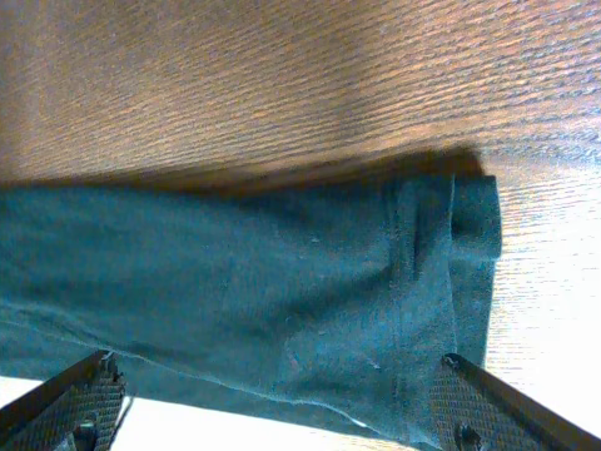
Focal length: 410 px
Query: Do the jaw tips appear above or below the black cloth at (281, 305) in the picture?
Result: In the picture, the jaw tips are below the black cloth at (281, 305).
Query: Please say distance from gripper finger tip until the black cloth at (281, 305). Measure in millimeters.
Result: Distance is 98 mm.
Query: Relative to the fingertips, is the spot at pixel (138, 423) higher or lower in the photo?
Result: In the photo, the spot at pixel (138, 423) appears lower than the fingertips.
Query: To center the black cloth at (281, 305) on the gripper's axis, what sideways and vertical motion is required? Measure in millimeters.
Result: It's 2 mm right and 43 mm down.
